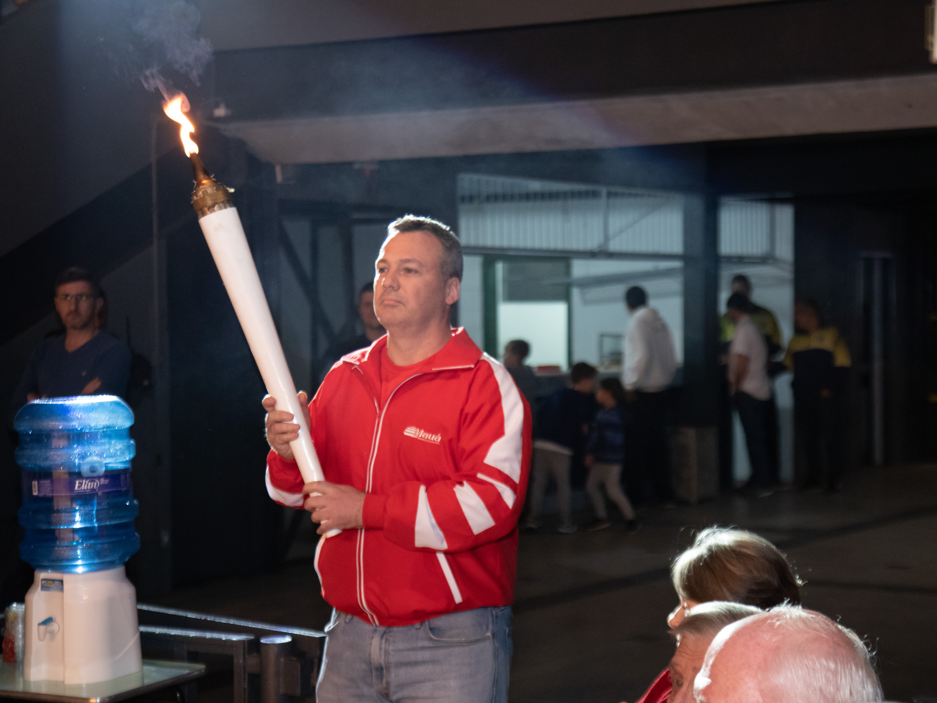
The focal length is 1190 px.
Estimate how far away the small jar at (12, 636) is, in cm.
304.3
